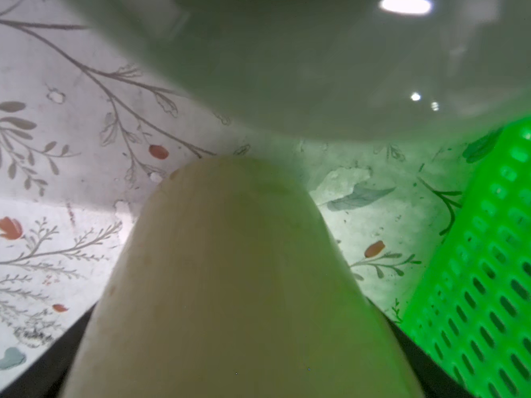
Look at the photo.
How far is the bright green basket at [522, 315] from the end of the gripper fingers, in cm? I estimate 9.3 centimetres.
